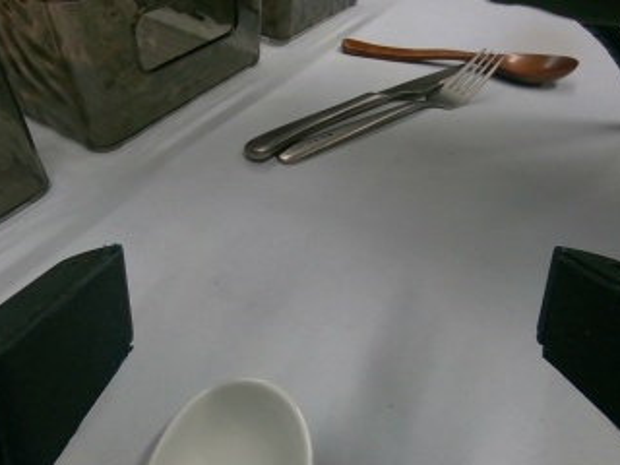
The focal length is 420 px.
Looking through the camera, the small white ceramic spoon seen at <235, 427> is about 13cm away.
The distance from the camera to pixel <557, 30> is 44cm.
distance from the small white ceramic spoon seen at <235, 427> to the steel fork seen at <400, 107> is roughly 22cm
Along the camera's viewing axis, pixel <74, 121> is 21cm out.
The difference in camera distance, pixel <442, 415> minus pixel <4, 423>, is 9cm.
The distance from the camera to pixel <605, 163> comes out to 27cm.
